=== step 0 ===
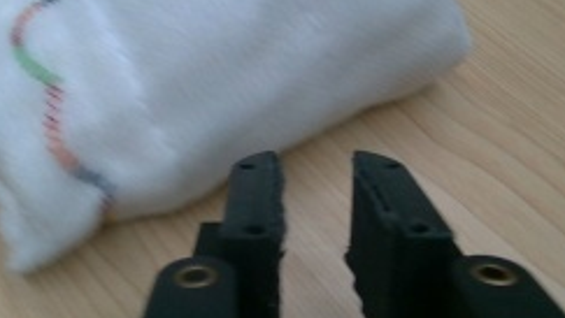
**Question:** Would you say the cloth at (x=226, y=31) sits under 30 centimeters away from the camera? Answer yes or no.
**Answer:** Yes.

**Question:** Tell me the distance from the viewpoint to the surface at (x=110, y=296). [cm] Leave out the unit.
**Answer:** 13.6

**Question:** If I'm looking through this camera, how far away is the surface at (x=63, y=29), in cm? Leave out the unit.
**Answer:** 14.3

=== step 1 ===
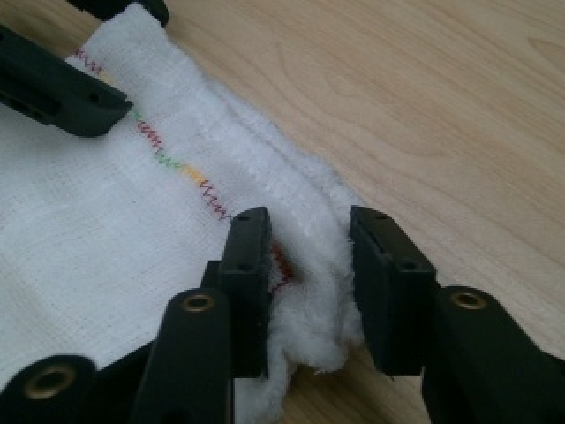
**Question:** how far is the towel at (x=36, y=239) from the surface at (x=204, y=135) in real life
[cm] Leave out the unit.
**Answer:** 5.3

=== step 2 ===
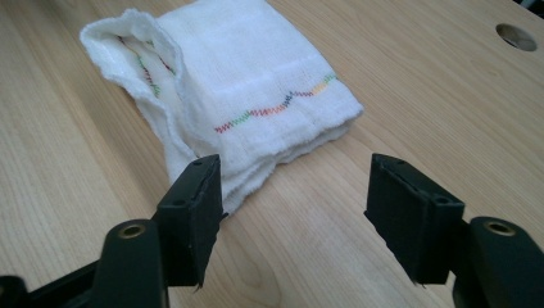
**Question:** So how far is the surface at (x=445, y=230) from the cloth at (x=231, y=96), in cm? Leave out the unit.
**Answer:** 13.4

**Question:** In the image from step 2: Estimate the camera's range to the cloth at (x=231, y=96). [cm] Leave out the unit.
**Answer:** 17.1

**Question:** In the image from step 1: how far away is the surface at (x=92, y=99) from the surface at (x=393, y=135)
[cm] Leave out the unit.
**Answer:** 9.2

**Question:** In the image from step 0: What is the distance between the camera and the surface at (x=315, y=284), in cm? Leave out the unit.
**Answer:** 14.9

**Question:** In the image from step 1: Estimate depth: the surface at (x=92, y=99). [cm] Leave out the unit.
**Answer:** 10.1

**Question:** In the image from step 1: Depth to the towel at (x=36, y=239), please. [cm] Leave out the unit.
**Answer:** 9.9

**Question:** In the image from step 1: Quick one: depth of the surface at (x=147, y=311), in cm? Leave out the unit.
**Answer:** 9.1

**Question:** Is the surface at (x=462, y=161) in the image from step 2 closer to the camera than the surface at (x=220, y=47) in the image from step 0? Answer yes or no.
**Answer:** No.

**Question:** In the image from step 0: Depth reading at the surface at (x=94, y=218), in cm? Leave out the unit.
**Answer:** 13.6

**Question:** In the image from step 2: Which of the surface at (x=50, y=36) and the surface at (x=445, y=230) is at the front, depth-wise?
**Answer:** surface at (x=445, y=230)

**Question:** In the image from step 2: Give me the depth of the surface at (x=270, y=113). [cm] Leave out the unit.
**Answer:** 17.2

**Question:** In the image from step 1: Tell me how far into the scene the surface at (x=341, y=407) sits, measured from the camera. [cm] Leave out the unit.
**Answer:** 9.8

